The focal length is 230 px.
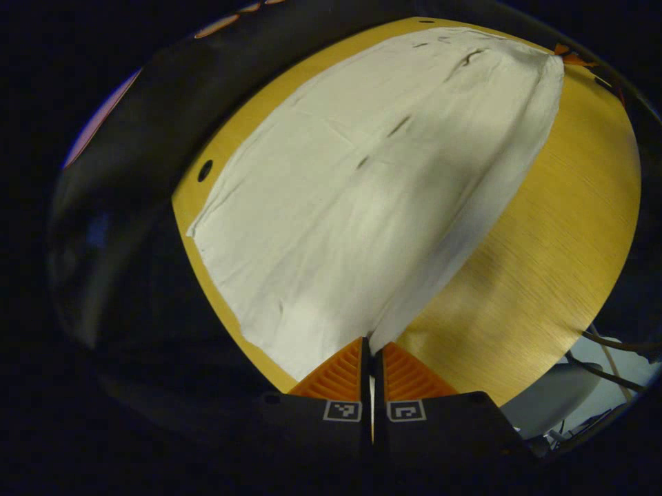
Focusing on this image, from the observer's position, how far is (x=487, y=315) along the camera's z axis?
0.484ft

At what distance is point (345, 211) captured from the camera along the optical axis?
225 mm

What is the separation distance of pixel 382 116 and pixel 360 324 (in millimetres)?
276

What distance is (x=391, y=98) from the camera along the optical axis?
0.229m

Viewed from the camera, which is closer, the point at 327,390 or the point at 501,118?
the point at 327,390

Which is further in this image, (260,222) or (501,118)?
(260,222)

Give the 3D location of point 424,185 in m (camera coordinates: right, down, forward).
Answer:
(0.087, -0.069, 0.189)

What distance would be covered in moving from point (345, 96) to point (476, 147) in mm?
222

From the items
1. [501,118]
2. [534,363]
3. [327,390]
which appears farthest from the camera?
[501,118]

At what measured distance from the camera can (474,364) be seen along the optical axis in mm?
144

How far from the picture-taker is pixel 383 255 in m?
0.197

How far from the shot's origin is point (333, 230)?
227mm

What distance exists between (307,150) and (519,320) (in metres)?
0.330

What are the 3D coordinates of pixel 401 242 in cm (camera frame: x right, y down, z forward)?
(6.3, -0.5, 19.1)

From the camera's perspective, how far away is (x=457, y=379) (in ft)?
0.486

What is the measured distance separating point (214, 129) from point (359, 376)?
2.144 feet

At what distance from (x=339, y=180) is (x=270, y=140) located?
0.181m

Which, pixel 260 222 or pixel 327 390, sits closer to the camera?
pixel 327 390

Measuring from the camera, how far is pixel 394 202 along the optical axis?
0.658 ft

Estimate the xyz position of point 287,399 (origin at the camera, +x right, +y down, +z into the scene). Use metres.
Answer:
(-0.021, 0.066, 0.066)

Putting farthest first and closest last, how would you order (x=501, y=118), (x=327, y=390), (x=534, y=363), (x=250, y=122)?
(x=250, y=122) > (x=501, y=118) > (x=534, y=363) > (x=327, y=390)

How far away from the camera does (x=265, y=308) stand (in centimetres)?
25.4

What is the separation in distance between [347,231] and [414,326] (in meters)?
0.123
